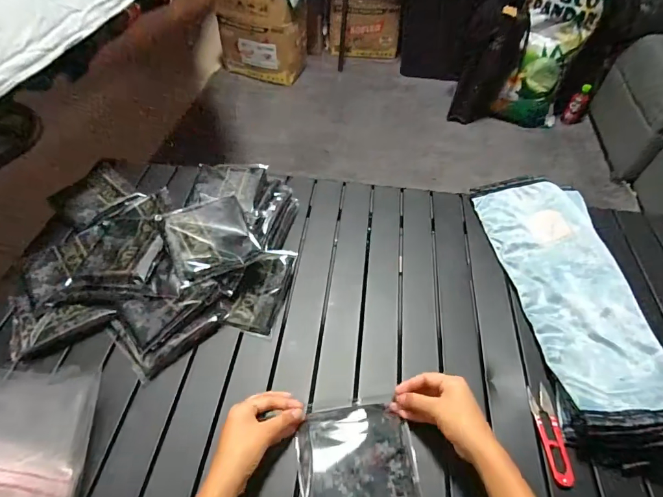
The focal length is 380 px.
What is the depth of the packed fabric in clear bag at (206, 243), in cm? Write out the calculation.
Endpoints: (169, 252), (248, 226)
Actual span ≈ 12.9 cm
Span in pixels = √((248 - 169)² + (252 - 226)²) = 83 px
Distance = focal length · actual span / span in pixels = 380 · 12.9 / 83 = 59.1 cm
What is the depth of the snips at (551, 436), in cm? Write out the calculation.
Endpoints: (539, 383), (573, 487)
Actual span ≈ 13.9 cm
Span in pixels = √((573 - 539)² + (487 - 383)²) = 109 px
Distance = focal length · actual span / span in pixels = 380 · 13.9 / 109 = 48.5 cm
